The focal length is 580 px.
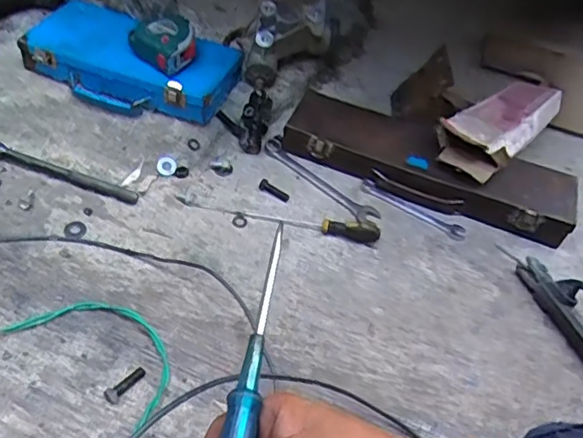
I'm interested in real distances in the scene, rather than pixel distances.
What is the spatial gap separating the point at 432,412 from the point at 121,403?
327 mm

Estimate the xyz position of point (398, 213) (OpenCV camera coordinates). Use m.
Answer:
(0.152, -0.008, 0.828)

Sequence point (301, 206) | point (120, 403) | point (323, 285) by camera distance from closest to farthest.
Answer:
1. point (120, 403)
2. point (323, 285)
3. point (301, 206)

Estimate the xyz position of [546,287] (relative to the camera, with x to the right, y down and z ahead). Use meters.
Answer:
(0.319, 0.086, 0.733)

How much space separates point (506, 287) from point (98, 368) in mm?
510

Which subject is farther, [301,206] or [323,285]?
[301,206]

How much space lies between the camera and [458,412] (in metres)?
0.63

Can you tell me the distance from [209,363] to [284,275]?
15.0 centimetres

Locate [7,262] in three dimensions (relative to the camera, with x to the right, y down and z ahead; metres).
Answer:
(-0.344, 0.052, 0.694)

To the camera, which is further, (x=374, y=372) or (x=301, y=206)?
(x=301, y=206)

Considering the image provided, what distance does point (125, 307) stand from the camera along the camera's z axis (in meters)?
0.66

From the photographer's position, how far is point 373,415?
605mm

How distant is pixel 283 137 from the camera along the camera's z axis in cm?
88.3

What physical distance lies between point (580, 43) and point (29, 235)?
120.4 centimetres

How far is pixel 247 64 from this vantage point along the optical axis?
3.180 ft

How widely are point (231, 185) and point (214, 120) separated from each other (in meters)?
0.13

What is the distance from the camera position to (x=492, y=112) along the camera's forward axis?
931 mm

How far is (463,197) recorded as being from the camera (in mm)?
818

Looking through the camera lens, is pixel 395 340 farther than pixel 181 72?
No

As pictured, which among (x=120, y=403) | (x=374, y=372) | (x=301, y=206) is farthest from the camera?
(x=301, y=206)

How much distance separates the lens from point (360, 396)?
24.66 inches

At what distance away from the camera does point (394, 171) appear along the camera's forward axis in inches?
32.94

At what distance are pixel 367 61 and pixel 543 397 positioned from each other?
70.0cm
